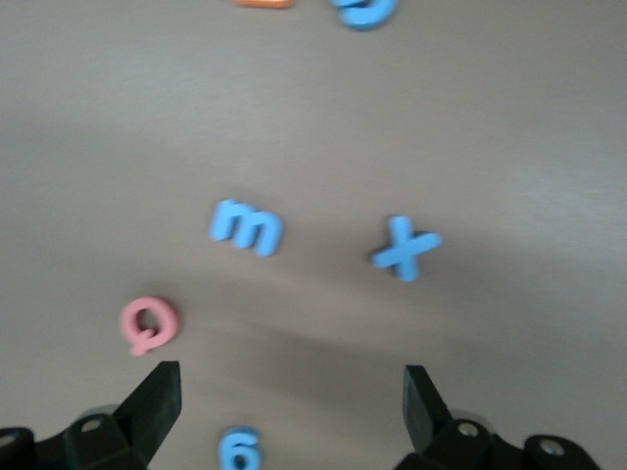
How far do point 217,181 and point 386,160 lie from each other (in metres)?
0.10

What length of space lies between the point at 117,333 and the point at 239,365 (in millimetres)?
80

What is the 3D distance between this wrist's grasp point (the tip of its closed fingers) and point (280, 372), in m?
0.08

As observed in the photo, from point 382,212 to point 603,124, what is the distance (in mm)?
130

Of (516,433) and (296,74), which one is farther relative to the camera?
(516,433)

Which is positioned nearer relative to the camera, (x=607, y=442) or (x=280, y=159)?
(x=280, y=159)

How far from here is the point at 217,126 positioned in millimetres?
215

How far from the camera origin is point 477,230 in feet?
0.72

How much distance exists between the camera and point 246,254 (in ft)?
0.74

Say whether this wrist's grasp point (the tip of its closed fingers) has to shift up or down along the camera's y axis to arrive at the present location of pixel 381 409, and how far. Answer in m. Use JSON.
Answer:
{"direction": "down", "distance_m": 0.046}

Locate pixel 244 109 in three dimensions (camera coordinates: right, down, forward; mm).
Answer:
(-41, -73, 213)

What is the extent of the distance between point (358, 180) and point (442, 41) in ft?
0.28

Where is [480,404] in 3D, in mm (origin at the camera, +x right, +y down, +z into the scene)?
(103, 104, 237)

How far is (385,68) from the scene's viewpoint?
0.21 m

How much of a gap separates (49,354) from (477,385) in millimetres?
272

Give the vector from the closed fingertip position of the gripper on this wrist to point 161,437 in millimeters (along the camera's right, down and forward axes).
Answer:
(-45, 8, -30)

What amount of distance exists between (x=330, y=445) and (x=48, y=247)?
0.708 ft

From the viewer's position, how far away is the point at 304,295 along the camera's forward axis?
229 millimetres

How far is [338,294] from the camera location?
0.23m

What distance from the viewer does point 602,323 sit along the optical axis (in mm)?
226

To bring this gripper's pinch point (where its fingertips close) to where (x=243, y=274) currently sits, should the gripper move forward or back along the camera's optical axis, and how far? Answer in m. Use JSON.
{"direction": "forward", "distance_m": 0.064}

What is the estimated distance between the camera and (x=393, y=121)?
21.2 centimetres

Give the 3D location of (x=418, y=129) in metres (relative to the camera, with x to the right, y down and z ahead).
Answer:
(0.057, -0.061, 0.212)

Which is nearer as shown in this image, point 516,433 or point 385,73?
point 385,73

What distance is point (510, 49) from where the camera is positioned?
20.3 cm
